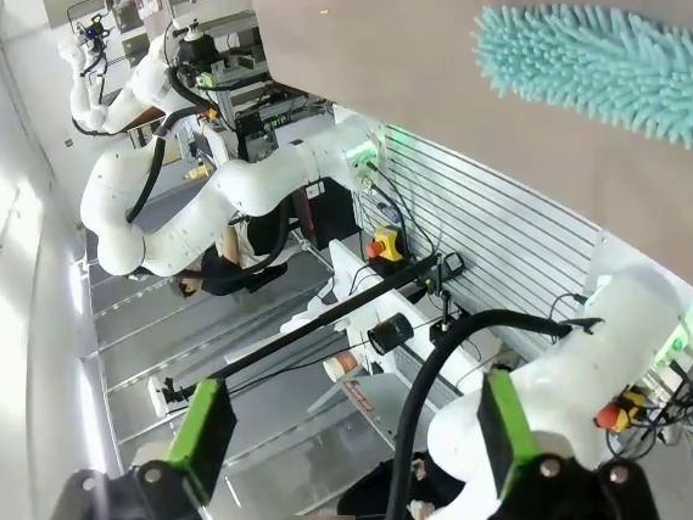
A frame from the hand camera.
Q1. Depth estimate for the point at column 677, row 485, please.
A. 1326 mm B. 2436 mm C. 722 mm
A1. A

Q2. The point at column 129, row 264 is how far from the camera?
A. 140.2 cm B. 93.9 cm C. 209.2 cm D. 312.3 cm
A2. B

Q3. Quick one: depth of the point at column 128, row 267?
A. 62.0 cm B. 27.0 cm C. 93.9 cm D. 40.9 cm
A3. C

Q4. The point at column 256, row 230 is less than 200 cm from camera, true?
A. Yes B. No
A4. B

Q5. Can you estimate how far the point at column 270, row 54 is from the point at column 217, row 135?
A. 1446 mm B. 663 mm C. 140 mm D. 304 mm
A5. A

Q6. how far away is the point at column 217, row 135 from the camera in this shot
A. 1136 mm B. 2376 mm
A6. B

